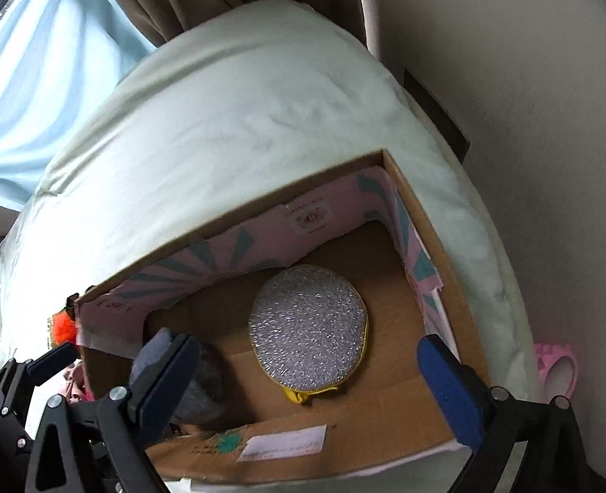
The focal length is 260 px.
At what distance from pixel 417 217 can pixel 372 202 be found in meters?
0.06

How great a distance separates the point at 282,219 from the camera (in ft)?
0.55

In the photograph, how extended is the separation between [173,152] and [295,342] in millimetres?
290

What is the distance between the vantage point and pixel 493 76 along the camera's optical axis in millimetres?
237

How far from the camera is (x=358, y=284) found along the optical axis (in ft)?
0.66

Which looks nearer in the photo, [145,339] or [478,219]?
[478,219]

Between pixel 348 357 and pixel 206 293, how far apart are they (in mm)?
142

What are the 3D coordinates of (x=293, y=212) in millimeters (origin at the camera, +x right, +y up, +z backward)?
(-6, 21, -165)

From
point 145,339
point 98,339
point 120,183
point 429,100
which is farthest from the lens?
point 429,100

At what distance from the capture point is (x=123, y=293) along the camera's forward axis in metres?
0.19

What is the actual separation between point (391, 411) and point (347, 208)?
13.8 centimetres

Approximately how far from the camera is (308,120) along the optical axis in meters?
0.26

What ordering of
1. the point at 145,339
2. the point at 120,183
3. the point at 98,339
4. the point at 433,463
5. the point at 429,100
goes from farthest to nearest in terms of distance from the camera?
the point at 429,100 → the point at 120,183 → the point at 145,339 → the point at 98,339 → the point at 433,463

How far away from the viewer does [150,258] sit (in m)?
0.17

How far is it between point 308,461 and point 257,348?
0.11 m

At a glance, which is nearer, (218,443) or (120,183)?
(218,443)

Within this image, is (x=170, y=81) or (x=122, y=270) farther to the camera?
(x=170, y=81)

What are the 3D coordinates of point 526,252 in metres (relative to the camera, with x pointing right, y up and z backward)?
(0.366, -0.004, -0.321)

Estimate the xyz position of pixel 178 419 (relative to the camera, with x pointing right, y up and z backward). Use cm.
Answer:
(-11.0, -14.9, -17.6)

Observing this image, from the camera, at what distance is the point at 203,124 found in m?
0.31

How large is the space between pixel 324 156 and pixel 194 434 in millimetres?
306

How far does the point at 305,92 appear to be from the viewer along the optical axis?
27.4cm

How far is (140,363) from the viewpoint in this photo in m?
0.18
